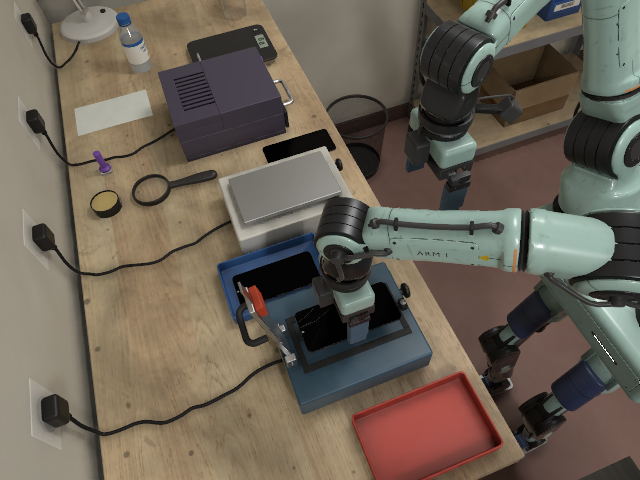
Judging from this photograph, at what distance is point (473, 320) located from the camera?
5.980 feet

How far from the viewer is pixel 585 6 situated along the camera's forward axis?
0.701m

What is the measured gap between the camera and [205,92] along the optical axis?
1.123 m

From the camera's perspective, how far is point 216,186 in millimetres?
1109

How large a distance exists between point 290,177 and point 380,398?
0.454 meters

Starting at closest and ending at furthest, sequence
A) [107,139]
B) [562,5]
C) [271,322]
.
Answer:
[271,322], [107,139], [562,5]

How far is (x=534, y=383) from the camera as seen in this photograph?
168.3 cm

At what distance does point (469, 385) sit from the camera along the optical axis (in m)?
0.808

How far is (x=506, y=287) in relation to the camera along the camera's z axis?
1.891m

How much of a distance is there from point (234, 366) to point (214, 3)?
3.803ft

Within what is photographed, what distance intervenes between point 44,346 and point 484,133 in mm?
1951

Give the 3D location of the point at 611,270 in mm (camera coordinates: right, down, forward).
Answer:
(290, 30, 500)

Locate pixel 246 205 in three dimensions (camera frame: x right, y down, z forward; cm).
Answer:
(-14.2, -6.7, 97.1)

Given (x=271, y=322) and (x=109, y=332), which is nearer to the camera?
(x=271, y=322)

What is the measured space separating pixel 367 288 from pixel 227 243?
0.428 m

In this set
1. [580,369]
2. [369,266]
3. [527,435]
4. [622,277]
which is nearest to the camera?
[622,277]

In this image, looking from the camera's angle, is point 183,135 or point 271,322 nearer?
point 271,322

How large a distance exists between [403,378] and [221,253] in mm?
428

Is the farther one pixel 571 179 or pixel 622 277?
pixel 571 179

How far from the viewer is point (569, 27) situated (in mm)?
1798

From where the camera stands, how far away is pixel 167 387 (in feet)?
2.811

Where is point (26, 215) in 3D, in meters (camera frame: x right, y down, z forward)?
(-0.507, -0.042, 0.868)

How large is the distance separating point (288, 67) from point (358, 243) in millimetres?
894
